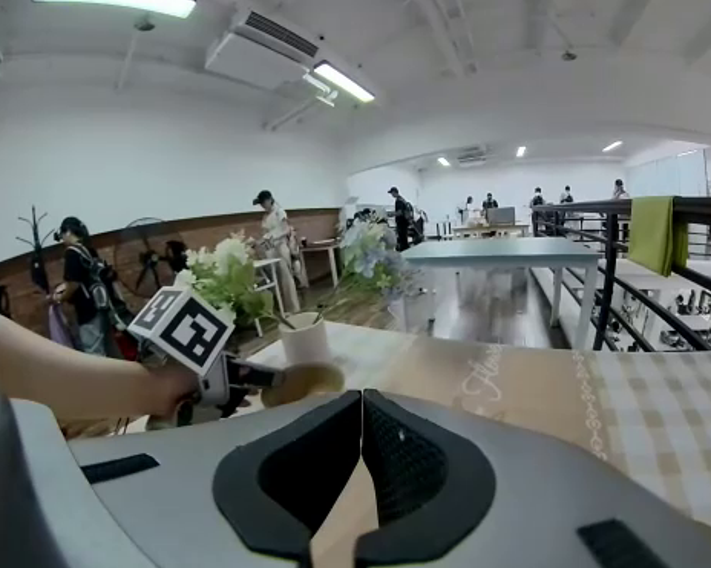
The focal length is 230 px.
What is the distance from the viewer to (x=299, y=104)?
2804mm

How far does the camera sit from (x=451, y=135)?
2971mm

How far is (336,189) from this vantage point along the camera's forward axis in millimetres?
4137

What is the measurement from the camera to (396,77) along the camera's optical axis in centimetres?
276.2

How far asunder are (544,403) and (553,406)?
0.014 meters

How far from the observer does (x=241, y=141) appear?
2.666 meters

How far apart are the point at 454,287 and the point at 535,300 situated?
992mm

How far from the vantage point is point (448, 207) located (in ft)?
14.987

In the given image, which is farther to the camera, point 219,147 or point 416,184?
point 416,184

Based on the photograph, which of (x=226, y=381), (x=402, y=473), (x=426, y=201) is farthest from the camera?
(x=426, y=201)

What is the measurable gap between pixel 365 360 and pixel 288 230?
249.9 centimetres

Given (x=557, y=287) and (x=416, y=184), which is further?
(x=416, y=184)

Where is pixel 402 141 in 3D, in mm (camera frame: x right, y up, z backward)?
(766, 2343, -3389)

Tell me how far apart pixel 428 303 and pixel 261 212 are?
8.325 feet

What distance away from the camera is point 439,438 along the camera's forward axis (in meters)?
0.062

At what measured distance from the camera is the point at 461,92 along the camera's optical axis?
8.695 ft

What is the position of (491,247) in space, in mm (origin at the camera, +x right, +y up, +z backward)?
(930, 251, -1439)

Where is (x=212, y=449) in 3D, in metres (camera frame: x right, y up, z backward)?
(-0.043, -0.050, -0.054)

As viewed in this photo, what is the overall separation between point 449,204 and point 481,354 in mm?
4845

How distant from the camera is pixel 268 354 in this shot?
20.00 inches

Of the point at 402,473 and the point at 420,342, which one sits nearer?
the point at 402,473

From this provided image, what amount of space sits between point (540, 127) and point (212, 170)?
14.406ft

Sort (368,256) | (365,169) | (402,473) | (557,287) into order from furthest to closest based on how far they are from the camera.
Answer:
(365,169) → (557,287) → (368,256) → (402,473)
